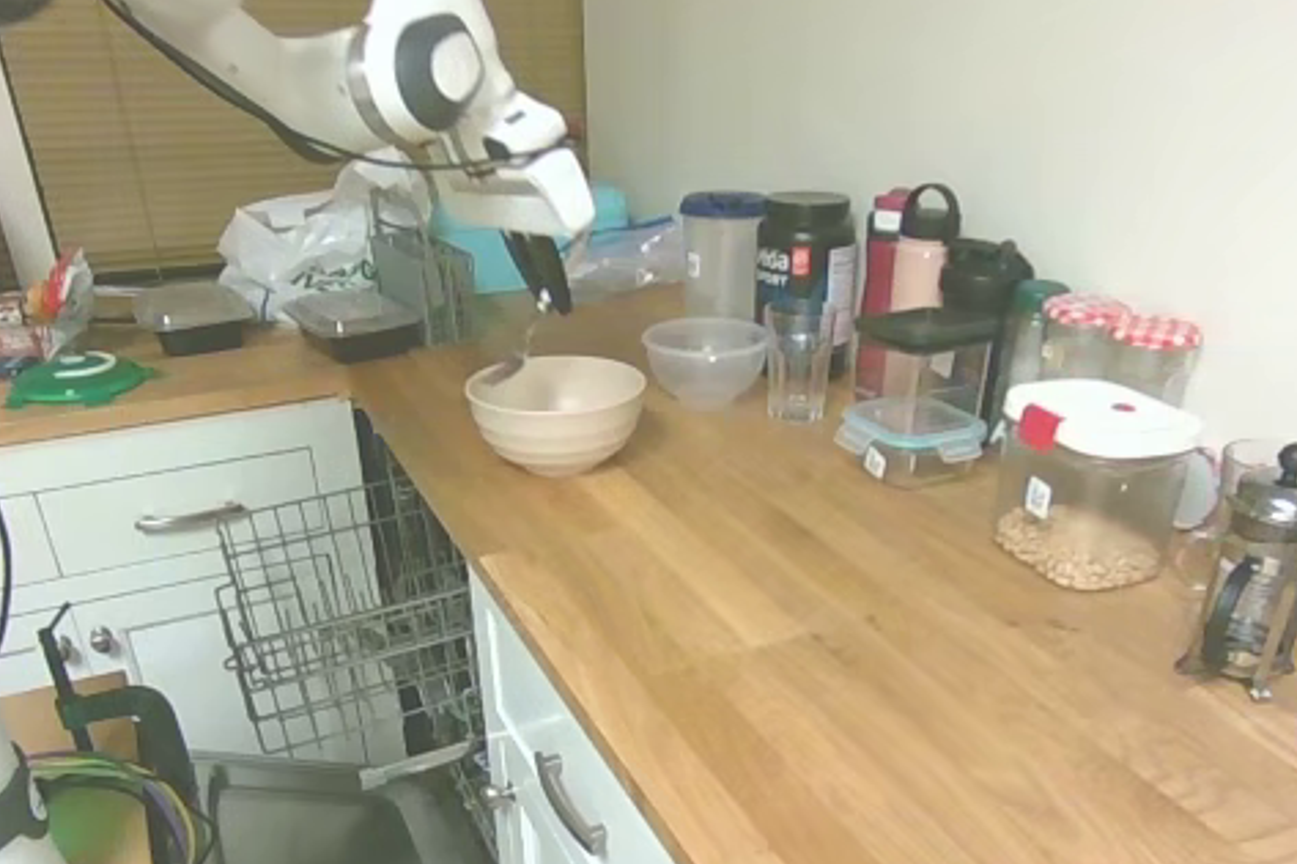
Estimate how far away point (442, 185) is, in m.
1.078
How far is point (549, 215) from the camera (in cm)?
99.0
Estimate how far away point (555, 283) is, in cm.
109.4
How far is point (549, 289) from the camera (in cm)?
109.2
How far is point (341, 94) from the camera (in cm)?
86.5
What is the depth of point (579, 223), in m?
0.987
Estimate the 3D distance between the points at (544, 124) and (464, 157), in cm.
8.4
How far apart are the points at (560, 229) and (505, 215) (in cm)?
8.1
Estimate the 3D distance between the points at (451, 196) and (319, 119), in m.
0.209
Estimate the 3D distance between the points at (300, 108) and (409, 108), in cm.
10.4
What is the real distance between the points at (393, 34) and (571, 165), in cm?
19.0
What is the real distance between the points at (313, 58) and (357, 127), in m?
0.063
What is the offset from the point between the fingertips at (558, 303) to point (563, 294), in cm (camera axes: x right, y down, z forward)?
0.7, -0.6, -1.1
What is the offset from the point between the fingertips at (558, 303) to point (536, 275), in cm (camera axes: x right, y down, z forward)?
-2.0, -2.1, -2.7
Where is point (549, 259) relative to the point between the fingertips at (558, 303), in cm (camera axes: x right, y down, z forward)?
-0.3, -3.2, -4.8
